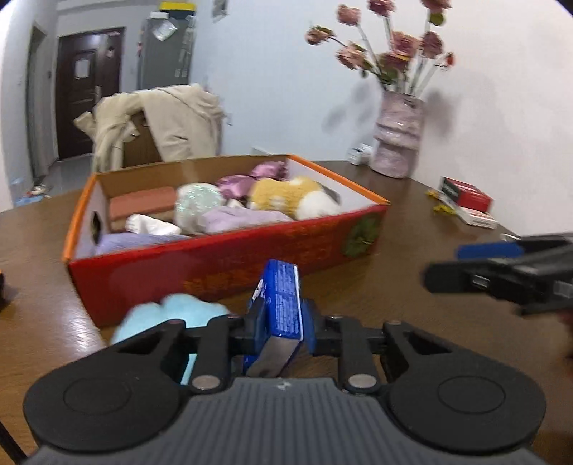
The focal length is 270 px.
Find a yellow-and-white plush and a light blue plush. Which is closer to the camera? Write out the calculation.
Yellow-and-white plush: at (299, 197), depth ~ 35.5 cm
Light blue plush: at (186, 307), depth ~ 17.8 cm
Compare the depths: 17.8 < 35.5
Answer: light blue plush
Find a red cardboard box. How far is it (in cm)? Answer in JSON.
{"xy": [221, 265], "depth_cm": 21.4}
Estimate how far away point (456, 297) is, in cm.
27.3
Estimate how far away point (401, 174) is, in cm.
70.5
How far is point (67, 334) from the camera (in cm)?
16.2
